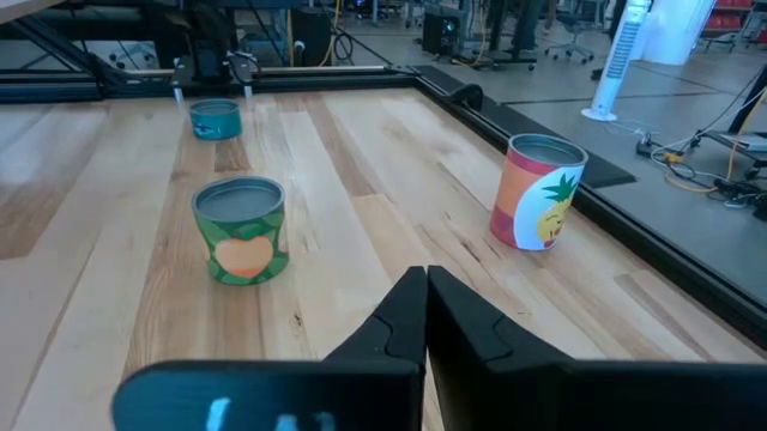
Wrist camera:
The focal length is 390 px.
Input: To grasp the small blue can at (213, 113), what opening width is needed in cm? Just the number.
Output: 6.0
Input: Tell me how far into the scene the small blue can at (213, 113) sits, measured from the camera. I need it in cm. Just the number.
Output: 51.1
